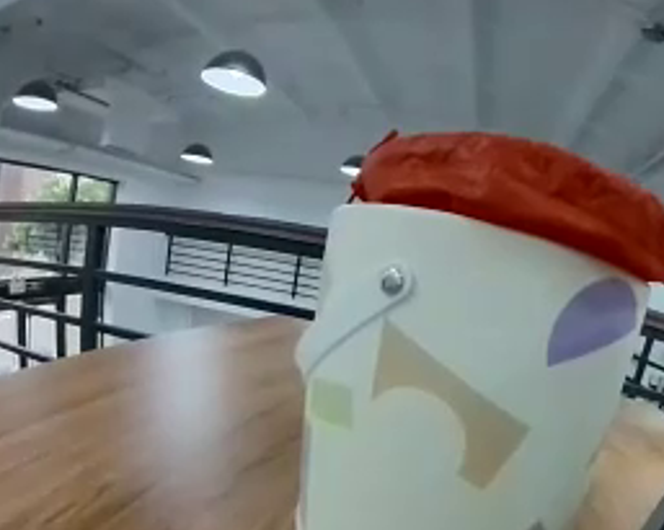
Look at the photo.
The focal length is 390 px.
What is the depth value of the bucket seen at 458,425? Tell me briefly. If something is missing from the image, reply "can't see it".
Close to 0.136 m.
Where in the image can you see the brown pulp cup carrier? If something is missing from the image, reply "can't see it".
can't see it
